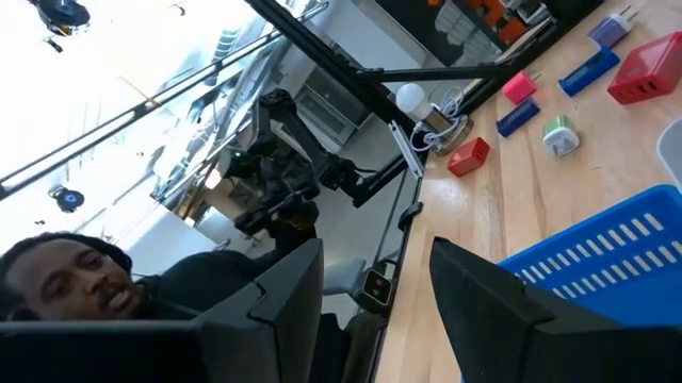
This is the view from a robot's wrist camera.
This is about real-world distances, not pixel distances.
| range the spot at column 52, row 105 to the spot at column 632, row 136 | 384 centimeters |
| viewer distance to the spot at column 52, row 105 | 291 centimeters |
| depth to the spot at column 158, row 242 | 430 centimeters |
| the spot at column 29, row 160 compared to the spot at column 218, row 127, nearer | the spot at column 29, row 160 |
